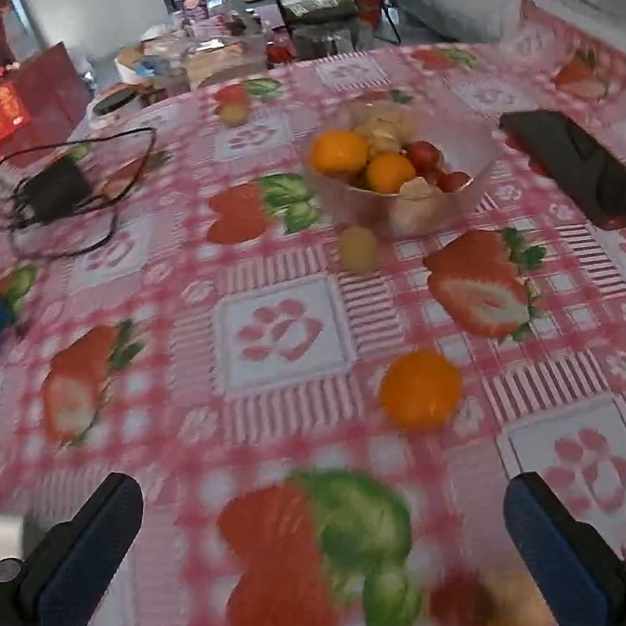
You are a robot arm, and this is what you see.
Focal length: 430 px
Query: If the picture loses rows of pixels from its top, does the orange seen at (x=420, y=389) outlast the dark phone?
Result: yes
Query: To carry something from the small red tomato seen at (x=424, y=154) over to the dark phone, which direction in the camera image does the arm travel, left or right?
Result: right
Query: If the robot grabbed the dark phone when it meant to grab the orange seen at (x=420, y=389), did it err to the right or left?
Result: right
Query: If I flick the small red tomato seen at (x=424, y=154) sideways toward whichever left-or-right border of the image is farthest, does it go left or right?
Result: left
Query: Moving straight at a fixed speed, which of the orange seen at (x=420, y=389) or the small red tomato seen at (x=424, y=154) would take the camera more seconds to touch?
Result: the small red tomato
